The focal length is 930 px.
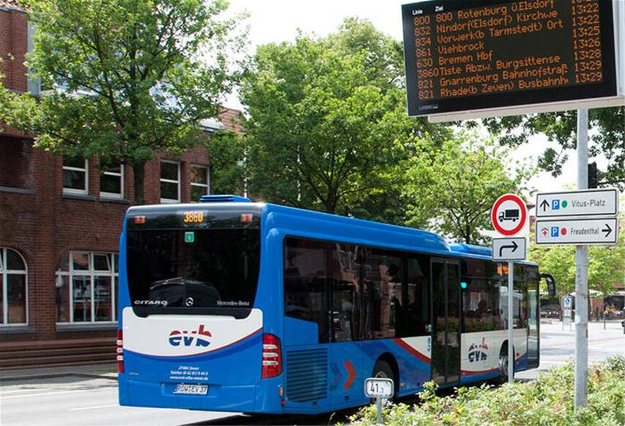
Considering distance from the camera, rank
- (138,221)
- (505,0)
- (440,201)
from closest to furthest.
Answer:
(505,0) → (138,221) → (440,201)

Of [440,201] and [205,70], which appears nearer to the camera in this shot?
[205,70]

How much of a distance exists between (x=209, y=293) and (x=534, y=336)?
12.7 metres

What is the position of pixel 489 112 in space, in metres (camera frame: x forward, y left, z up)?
(9.68, -1.84, 1.05)

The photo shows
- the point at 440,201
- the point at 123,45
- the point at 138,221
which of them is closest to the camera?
the point at 138,221

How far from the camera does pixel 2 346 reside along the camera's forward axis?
1008 inches

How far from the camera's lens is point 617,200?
10.1 m

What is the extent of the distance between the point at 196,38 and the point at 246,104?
276 inches

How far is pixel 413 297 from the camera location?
15.8 m

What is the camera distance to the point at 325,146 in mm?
31172

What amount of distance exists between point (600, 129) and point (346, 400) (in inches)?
347

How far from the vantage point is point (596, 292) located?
77125 millimetres

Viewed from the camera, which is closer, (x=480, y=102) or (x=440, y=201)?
(x=480, y=102)

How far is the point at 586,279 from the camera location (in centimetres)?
1072

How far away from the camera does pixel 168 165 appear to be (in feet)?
113

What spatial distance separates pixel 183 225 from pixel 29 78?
54.7 ft

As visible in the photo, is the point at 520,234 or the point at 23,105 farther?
the point at 23,105

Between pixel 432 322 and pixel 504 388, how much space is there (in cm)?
520

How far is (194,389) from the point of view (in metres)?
12.0

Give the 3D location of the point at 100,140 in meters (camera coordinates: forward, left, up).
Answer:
(24.27, 5.52, 1.88)

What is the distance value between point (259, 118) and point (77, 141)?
7.77m

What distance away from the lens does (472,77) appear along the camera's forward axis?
9.79 metres

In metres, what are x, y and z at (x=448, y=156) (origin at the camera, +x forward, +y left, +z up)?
(36.59, -5.34, 2.23)
